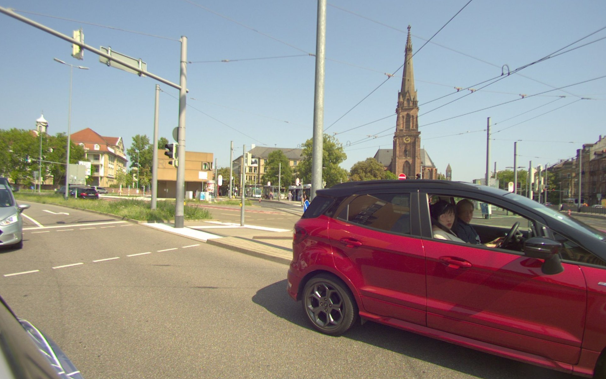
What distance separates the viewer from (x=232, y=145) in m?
36.6

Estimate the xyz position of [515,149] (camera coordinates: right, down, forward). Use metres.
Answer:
(21.60, -3.96, 32.39)

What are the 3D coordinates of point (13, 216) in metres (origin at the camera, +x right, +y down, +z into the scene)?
(-7.18, 0.66, 7.71)

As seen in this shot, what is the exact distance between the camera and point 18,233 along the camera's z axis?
7.71 m

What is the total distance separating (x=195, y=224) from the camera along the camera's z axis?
14623 millimetres

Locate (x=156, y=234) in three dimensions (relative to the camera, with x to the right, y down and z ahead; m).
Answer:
(-4.85, 1.47, 10.39)

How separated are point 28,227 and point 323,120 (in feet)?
40.4

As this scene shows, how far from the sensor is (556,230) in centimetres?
294

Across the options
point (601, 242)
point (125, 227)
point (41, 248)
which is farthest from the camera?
point (125, 227)

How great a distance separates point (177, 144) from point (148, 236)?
3811 mm

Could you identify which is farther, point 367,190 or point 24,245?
point 24,245

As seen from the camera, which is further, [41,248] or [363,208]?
[41,248]

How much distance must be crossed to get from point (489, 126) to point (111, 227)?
26.1m

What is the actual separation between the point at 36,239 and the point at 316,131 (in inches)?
354

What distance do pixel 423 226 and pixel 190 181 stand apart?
168 ft

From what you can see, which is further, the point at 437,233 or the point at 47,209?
the point at 47,209

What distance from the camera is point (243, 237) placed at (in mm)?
9405

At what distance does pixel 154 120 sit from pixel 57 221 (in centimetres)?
683

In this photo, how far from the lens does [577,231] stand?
322 cm

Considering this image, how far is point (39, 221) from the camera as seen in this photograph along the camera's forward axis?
45.5 ft

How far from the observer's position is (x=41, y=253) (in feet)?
23.9

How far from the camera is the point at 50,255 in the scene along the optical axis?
7083 millimetres

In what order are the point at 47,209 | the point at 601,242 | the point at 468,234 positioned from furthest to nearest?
the point at 47,209, the point at 468,234, the point at 601,242
